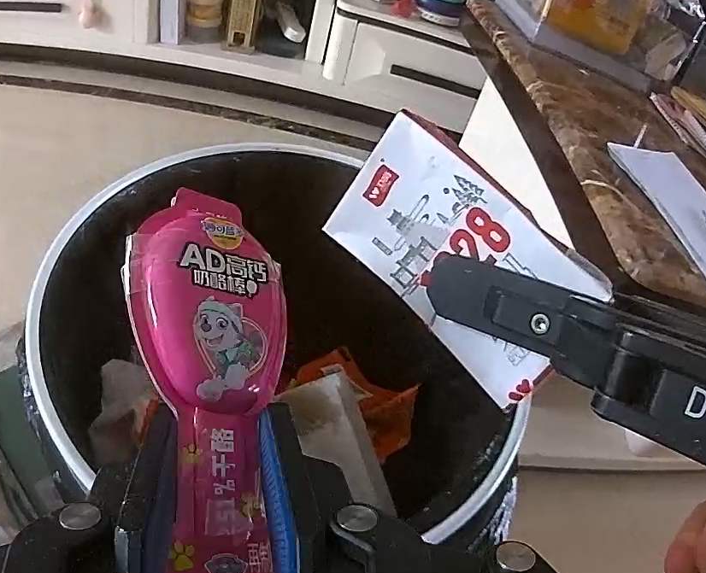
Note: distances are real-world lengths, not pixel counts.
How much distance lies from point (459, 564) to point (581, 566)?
77.7 centimetres

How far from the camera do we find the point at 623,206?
45.9 cm

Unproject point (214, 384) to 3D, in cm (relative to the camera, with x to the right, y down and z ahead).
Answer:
(-2.8, 2.0, 10.4)

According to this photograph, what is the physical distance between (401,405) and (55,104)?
117.8cm

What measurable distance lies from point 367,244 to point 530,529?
2.223 ft

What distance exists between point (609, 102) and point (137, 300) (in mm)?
749

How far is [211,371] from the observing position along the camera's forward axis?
0.341 ft

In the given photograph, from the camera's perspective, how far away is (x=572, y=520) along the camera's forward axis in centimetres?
70.6

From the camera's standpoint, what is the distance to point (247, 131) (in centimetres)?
114.1

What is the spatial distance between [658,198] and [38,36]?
1.335 meters

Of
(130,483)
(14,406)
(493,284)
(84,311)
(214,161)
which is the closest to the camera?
(130,483)

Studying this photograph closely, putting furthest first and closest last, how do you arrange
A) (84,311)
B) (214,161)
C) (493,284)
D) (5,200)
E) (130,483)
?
(5,200), (214,161), (84,311), (493,284), (130,483)

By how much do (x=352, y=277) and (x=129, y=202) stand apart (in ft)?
0.409

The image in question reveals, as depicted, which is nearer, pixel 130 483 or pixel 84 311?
pixel 130 483

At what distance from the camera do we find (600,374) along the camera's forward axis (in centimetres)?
9.6

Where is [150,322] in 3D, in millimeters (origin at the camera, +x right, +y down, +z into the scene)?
(-43, 8, 107)

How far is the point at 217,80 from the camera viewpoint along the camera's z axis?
3.891 ft

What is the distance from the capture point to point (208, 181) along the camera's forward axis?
0.242 meters

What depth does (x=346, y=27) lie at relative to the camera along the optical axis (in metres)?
1.074

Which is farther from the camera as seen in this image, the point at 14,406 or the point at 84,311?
the point at 14,406

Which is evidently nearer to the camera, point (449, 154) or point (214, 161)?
point (449, 154)

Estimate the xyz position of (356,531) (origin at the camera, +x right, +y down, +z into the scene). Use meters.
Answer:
(0.002, 0.038, 0.077)

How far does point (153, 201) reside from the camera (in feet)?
0.739
